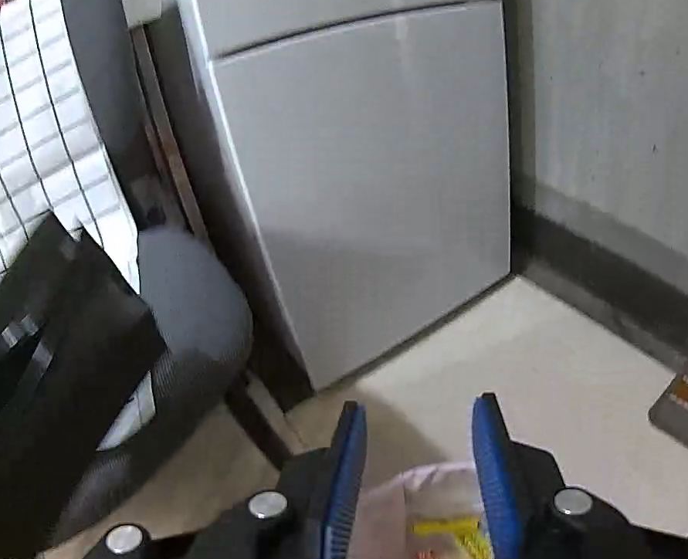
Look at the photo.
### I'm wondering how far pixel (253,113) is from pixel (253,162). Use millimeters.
approx. 64 mm

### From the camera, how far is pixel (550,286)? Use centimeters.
approx. 97.2 cm

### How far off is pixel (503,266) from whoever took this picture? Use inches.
approx. 39.0 in

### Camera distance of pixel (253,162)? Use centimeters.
approx. 60.0 cm

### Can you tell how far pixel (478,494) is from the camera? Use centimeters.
approx. 41.9 cm

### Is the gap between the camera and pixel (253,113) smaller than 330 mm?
no

